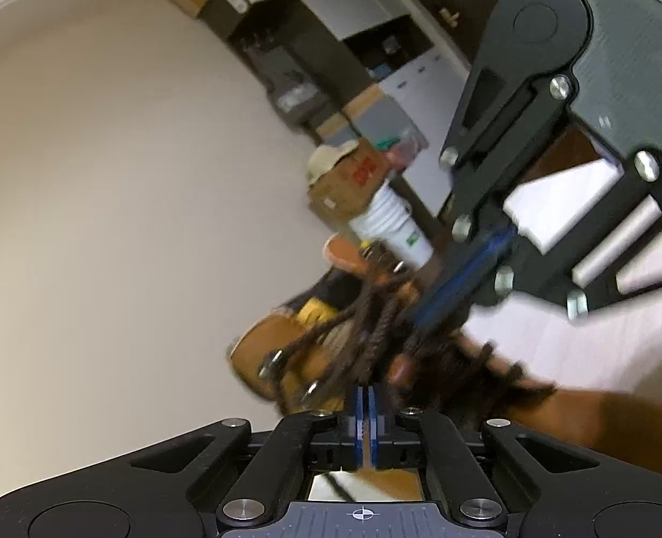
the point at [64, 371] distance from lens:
1.32m
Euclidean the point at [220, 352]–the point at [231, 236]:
0.56m
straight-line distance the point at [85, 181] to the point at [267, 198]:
0.95m
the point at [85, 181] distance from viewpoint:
1.52m
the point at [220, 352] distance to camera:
1.77m
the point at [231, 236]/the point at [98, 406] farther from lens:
the point at [231, 236]
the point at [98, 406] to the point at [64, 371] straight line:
0.20m
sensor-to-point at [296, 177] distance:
2.25m
